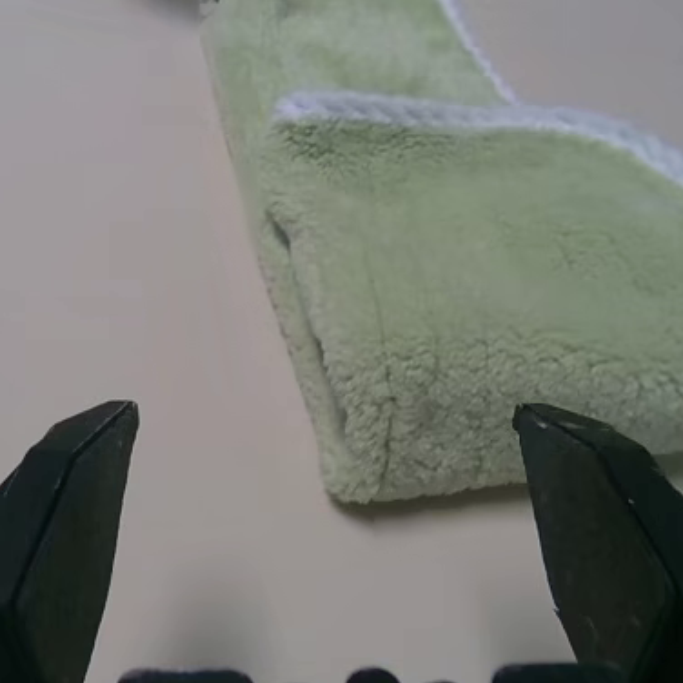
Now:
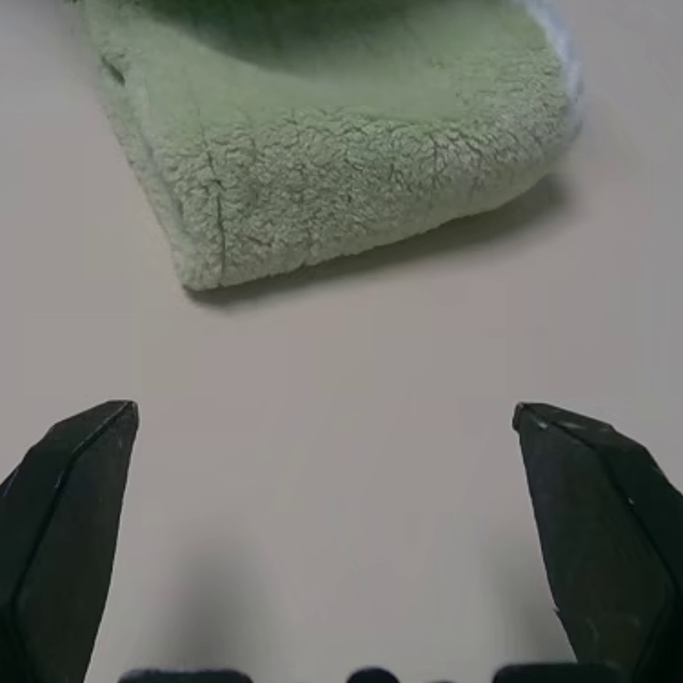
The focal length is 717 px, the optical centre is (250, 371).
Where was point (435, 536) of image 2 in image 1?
out of view
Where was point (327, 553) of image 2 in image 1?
out of view
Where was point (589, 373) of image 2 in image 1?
out of view
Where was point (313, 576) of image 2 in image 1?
out of view
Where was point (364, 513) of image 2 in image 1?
out of view
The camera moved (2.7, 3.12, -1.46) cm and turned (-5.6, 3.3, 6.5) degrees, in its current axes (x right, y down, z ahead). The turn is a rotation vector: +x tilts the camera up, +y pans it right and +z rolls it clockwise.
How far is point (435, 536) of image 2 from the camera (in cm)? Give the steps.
Same point in image 1: out of view, so can't triangulate
Estimated depth ≈ 18.4 cm
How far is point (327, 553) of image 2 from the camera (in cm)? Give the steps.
Same point in image 1: out of view, so can't triangulate
Estimated depth ≈ 17.9 cm
